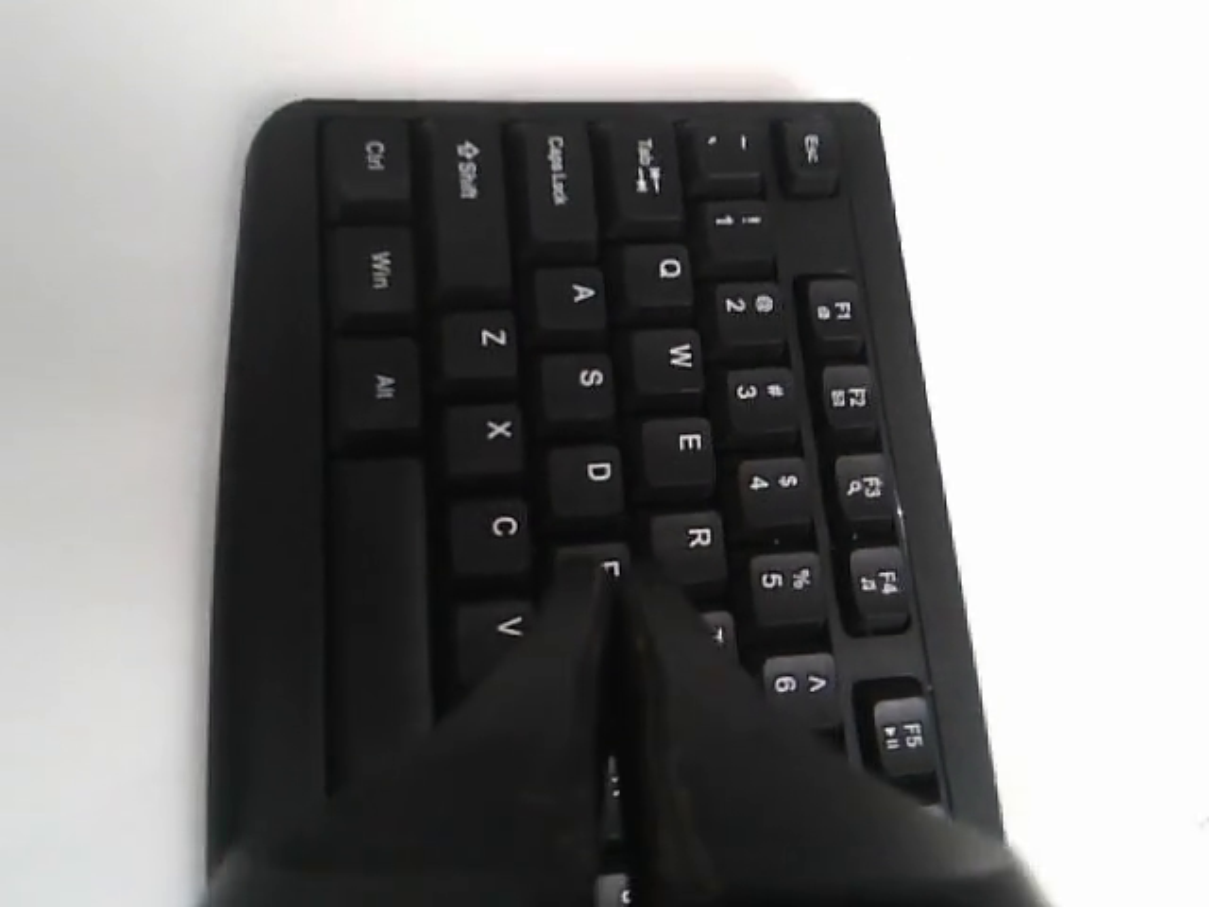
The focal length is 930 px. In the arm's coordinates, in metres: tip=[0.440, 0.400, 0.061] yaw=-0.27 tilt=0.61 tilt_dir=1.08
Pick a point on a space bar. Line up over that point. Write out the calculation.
Space bar: pixel (380, 679)
Where the gripper would land: (546, 662)
Gap right in the picture ≈ -0.031 m
Gap up in the picture ≈ -0.002 m
Picture right, in the arm's axes = (cos(yaw), sin(yaw)) = (cos(-0.27), sin(-0.27)) = (0.964, -0.267)
Picture up, in the arm's axes = (-sin(yaw), cos(yaw)) = (0.267, 0.964)
Move = gap right * picture right + gap up * picture up = -0.031 * (0.964, -0.267) + (-0.002) * (0.267, 0.964) = (-0.030, 0.006) m
Goal = tip + move = (0.440, 0.400) + (-0.030, 0.006) = (0.410, 0.406) m
Length of the move = sqrt((-0.030)^2 + 0.006^2) = 0.031 m
Lined up already (within 0.02 m)? 0.031 >= 0.02, so no
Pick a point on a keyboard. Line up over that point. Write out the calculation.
Keyboard: pixel (539, 335)
Where the gripper would land: (546, 662)
Gap right in the picture ≈ -0.006 m
Gap up in the picture ≈ 0.064 m
Picture right, in the arm's axes = (cos(yaw), sin(yaw)) = (cos(-0.27), sin(-0.27)) = (0.964, -0.267)
Picture up, in the arm's axes = (-sin(yaw), cos(yaw)) = (0.267, 0.964)
Move = gap right * picture right + gap up * picture up = -0.006 * (0.964, -0.267) + 0.064 * (0.267, 0.964) = (0.011, 0.063) m
Goal = tip + move = (0.440, 0.400) + (0.011, 0.063) = (0.451, 0.463) m
Length of the move = sqrt(0.011^2 + 0.063^2) = 0.064 m
Lined up already (within 0.02 m)? 0.064 >= 0.02, so no
